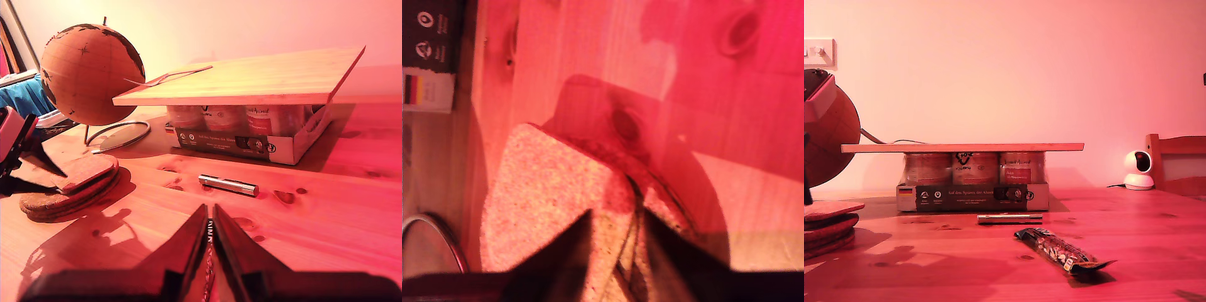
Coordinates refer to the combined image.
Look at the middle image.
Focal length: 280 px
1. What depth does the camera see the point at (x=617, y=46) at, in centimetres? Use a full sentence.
The z-distance from the camera to the point at (x=617, y=46) is 19.6 cm.
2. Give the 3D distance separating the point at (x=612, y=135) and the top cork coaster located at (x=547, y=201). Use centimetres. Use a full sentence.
Between the point at (x=612, y=135) and the top cork coaster located at (x=547, y=201), the distance is 6.7 cm.
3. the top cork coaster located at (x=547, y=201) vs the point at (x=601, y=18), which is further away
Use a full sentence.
In terms of distance to the camera, between the top cork coaster located at (x=547, y=201) and the point at (x=601, y=18) the larger belongs to the point at (x=601, y=18).
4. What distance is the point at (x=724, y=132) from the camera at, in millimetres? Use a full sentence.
The point at (x=724, y=132) sits 160 mm from the camera.
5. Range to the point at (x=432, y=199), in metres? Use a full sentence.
The point at (x=432, y=199) has a depth from the camera of 0.363 m.
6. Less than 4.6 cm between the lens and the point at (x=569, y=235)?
no
